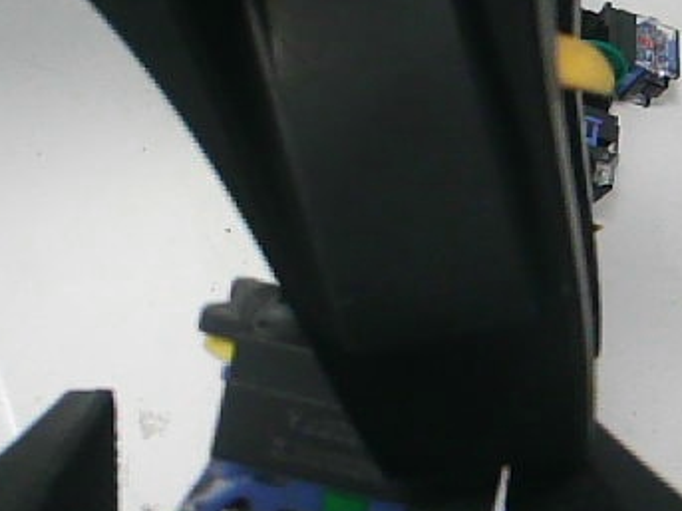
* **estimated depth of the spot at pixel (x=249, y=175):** 0.087 m
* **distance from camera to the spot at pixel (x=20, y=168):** 0.395 m
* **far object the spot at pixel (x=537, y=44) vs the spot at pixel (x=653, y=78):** the spot at pixel (x=653, y=78)
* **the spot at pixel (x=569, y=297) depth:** 0.089 m
